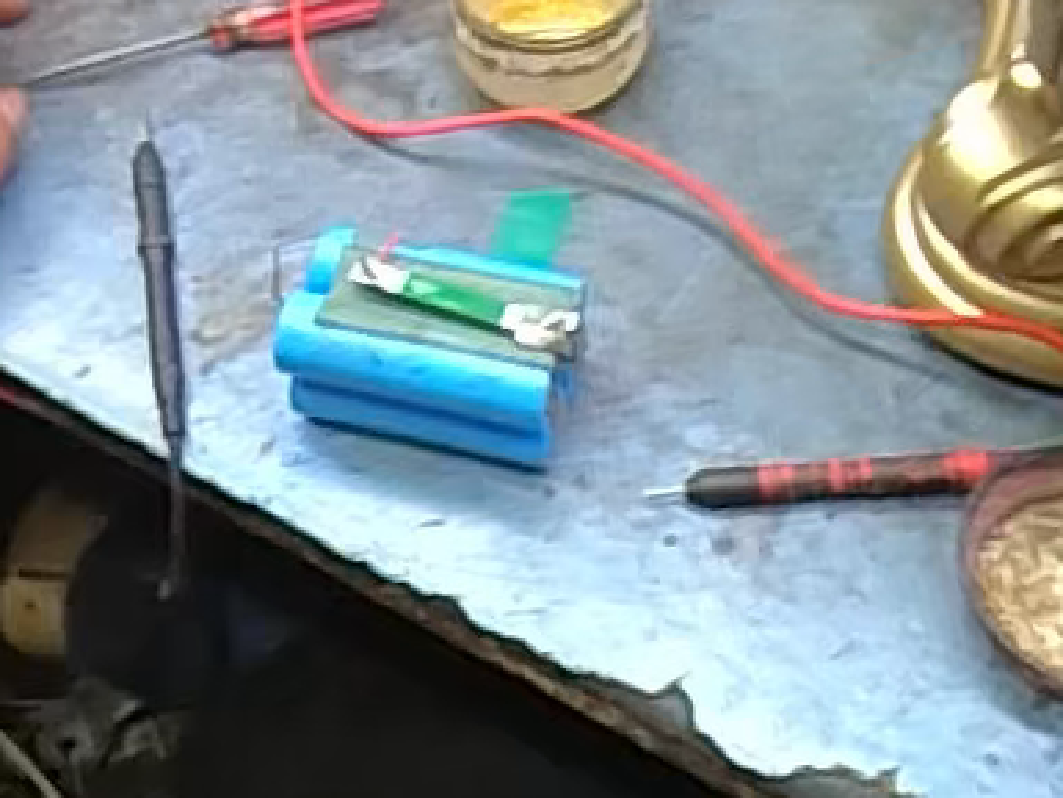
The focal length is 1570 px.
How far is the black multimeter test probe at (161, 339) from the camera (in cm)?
44.4
